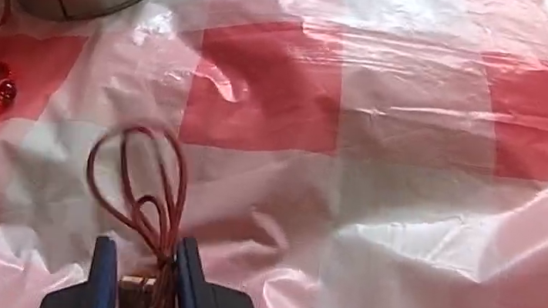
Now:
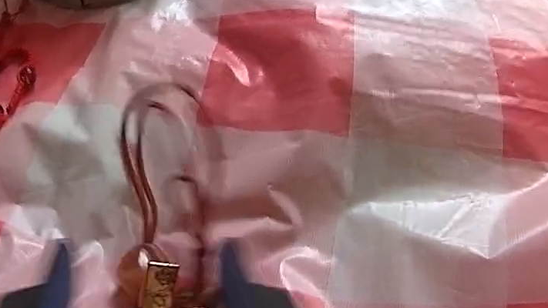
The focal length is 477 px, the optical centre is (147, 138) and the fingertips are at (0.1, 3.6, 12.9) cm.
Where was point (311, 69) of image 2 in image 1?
[298, 85]
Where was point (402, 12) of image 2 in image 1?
[392, 25]
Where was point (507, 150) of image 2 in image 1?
[499, 169]
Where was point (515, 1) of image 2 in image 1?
[508, 13]
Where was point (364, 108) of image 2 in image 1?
[351, 126]
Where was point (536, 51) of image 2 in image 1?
[529, 64]
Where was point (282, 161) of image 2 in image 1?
[267, 181]
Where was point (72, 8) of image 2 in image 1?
[54, 20]
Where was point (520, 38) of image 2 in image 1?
[514, 52]
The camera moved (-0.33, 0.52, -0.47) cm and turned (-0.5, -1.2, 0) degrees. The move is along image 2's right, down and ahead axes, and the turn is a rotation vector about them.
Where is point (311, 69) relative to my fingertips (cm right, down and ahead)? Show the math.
In image 1: (298, 85)
Lens distortion: too large to triangulate
Depth by eye ≈ 16.5 cm
Right of the camera ≈ 6.0 cm
Down from the camera ≈ -2.5 cm
From the fingertips = (right, down, depth) - fingertips = (6.0, -2.5, 16.5) - (0.1, 3.6, 12.9) = (5.9, -6.1, 3.6) cm
Between the fingers? no
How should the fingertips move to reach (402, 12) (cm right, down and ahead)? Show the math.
In image 1: (392, 25)
Lens distortion: too large to triangulate
Depth by eye ≈ 17.0 cm
Right of the camera ≈ 10.5 cm
Down from the camera ≈ -5.2 cm
From the fingertips = (right, down, depth) - fingertips = (10.5, -5.2, 17.0) - (0.1, 3.6, 12.9) = (10.4, -8.8, 4.1) cm
Between the fingers? no
